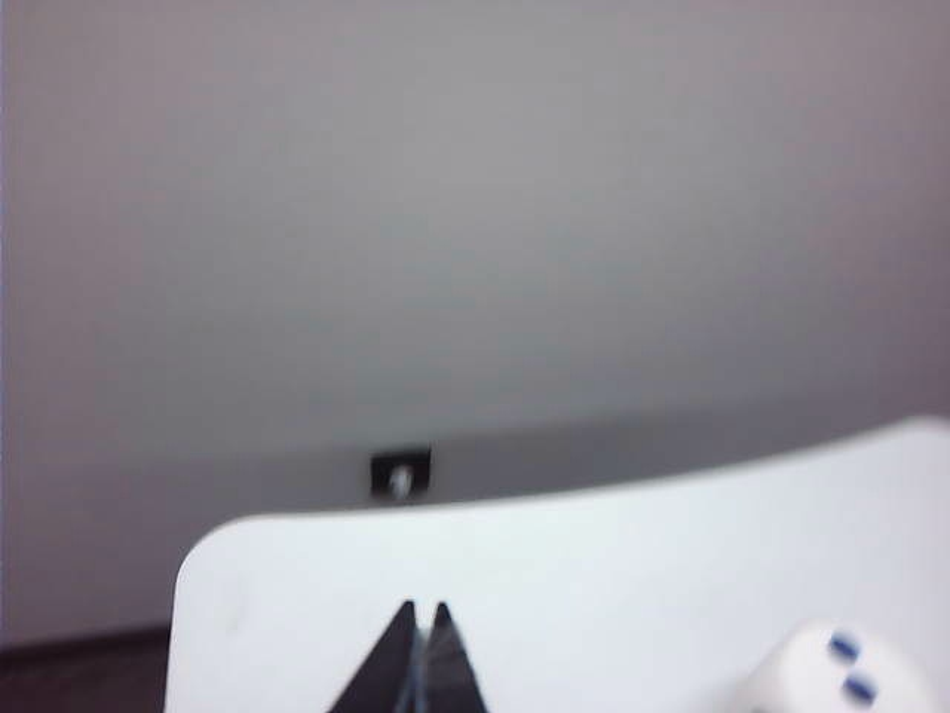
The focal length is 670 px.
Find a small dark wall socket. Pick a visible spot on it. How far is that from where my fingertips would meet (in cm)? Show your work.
Where the fingertips would meet: at (421, 628), depth ≈ 9.5 cm
Small dark wall socket: at (397, 471), depth ≈ 96.0 cm
Ahead = object depth - fingertip depth = 96.0 - 9.5 = 86.5 cm
Right of the fingertips ≈ -12.0 cm
Down from the fingertips ≈ 12.4 cm
Straight-line distance = √(ahead² + right² + down²) = √(86.5² + (-12.0)² + 12.4²) = 88.2 cm
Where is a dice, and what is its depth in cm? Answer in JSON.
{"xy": [826, 669], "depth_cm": 35.5}
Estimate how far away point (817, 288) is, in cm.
93.1
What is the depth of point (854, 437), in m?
1.167
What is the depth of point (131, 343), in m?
0.747
